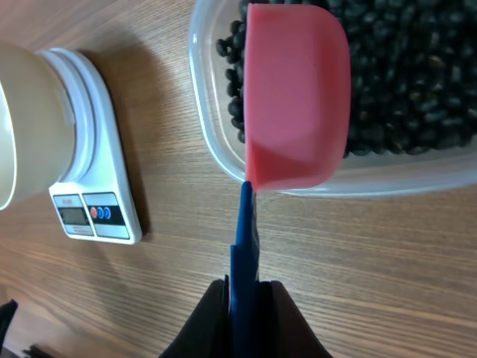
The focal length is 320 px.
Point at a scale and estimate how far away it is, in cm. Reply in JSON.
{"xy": [91, 199], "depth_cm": 36.3}
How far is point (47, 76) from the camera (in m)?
0.293
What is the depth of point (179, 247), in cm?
33.1
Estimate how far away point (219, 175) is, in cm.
28.1
